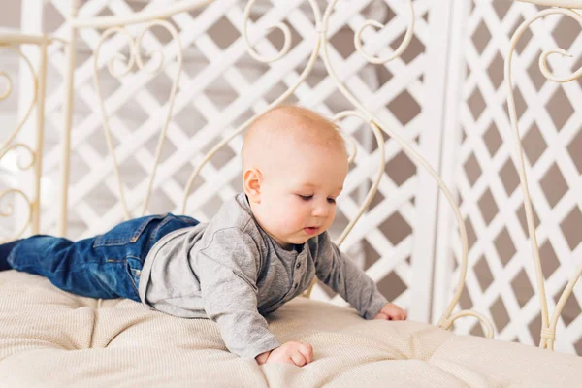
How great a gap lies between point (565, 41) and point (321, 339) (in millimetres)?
1524

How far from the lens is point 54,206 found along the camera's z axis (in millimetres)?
2232

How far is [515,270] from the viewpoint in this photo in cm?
167

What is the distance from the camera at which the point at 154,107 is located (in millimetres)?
2008

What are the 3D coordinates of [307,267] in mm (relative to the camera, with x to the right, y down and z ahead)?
(29, 124, 1105)

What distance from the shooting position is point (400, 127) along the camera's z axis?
73.4 inches

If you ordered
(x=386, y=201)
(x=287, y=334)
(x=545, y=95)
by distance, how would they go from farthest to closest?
(x=386, y=201) → (x=545, y=95) → (x=287, y=334)

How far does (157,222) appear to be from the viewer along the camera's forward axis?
1221mm

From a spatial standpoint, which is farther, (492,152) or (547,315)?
(492,152)

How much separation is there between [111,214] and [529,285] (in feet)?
4.52

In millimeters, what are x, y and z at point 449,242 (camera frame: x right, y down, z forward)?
(428, 130, 1757)

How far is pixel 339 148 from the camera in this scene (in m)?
1.00

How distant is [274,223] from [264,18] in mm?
1079

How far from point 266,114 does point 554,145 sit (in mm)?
811

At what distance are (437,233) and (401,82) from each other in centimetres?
43

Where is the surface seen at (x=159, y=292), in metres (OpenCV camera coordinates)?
(-0.22, 0.16, 1.07)

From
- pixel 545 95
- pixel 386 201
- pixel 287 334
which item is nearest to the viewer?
pixel 287 334

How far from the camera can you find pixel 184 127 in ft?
7.85

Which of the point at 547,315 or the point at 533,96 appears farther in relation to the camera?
the point at 533,96

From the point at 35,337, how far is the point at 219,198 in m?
1.53

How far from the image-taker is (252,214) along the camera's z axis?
1.04 metres

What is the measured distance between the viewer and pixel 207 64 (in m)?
2.37
